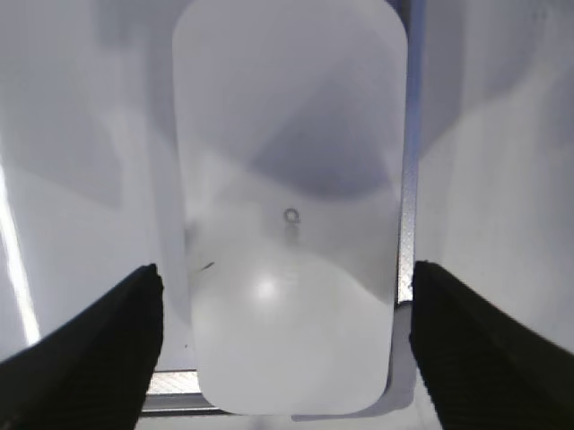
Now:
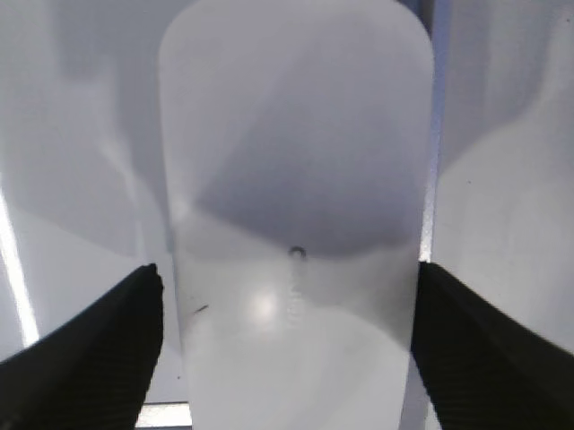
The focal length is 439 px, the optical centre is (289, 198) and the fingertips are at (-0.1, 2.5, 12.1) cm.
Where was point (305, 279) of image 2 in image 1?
[299, 239]
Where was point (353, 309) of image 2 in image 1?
[342, 265]
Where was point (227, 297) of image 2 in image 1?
[230, 257]
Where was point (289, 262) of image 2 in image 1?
[284, 224]
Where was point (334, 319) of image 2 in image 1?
[325, 278]
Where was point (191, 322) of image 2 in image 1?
[199, 280]
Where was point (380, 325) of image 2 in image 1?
[366, 283]
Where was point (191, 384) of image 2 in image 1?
[198, 346]
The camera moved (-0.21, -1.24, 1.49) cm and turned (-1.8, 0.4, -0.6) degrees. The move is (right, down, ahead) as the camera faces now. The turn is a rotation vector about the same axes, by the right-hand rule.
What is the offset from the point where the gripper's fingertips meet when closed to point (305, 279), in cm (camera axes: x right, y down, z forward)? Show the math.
In image 1: (299, 239)
Lens distortion: small
With the camera's turn undone = (299, 239) rotated by (1.8, -0.4, 0.6) degrees = (296, 225)
Disparity in y = 225 - 279 = -54 px
Pixels from centre = 225 - 198 = 27 px
Depth = (focal length * move down - pixels from centre * move ahead) / disparity = (439 * (-1.24) - 27 * 1.49) / (-54) = (-544.36 - 40.23) / (-54) = -584.59 / (-54) = 10.8 cm
Right of the camera = (x - centre x) * depth / focal length = (305 - 289) * 10.8 / 439 = 0.4 cm
Down from the camera = (y - centre y) * depth / focal length = (279 - 198) * 10.8 / 439 = 2.0 cm
From the fingertips = (right, down, depth) - fingertips = (0.4, 2.0, 10.8) - (-0.1, 2.5, 12.1) = (0.5, -0.5, -1.3) cm
If I closed now, would that point be between the fingertips? maybe
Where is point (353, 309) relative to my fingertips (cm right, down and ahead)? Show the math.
In image 1: (342, 265)
Lens distortion: small
With the camera's turn undone = (342, 265) rotated by (1.8, -0.4, 0.6) degrees = (338, 251)
Disparity in y = 251 - 309 = -58 px
Pixels from centre = 251 - 198 = 53 px
Depth = (focal length * move down - pixels from centre * move ahead) / disparity = (439 * (-1.24) - 53 * 1.49) / (-58) = (-544.36 - 78.97) / (-58) = -623.33 / (-58) = 10.7 cm
Right of the camera = (x - centre x) * depth / focal length = (353 - 289) * 10.7 / 439 = 1.6 cm
Down from the camera = (y - centre y) * depth / focal length = (309 - 198) * 10.7 / 439 = 2.7 cm
From the fingertips = (right, down, depth) - fingertips = (1.6, 2.7, 10.7) - (-0.1, 2.5, 12.1) = (1.7, 0.2, -1.4) cm
If I closed now, would that point be between the fingertips? yes
